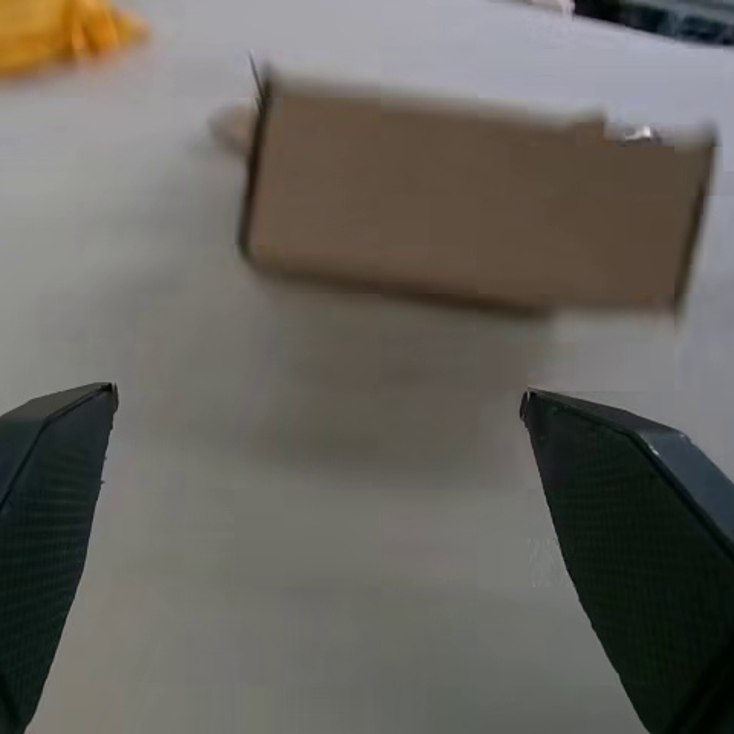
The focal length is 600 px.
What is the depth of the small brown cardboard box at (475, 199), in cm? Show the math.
Physical span ≈ 13.9 cm
Opposite edges: (250, 170), (695, 228)
Span in pixels = √((695 − 250)² + (228 − 170)²) = 449 px
Depth = focal length × physical span / span in pixels = 600 × 13.9 / 449 = 18.6 cm
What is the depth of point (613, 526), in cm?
7.5
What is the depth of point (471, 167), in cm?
18.3
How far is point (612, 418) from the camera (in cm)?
8.0
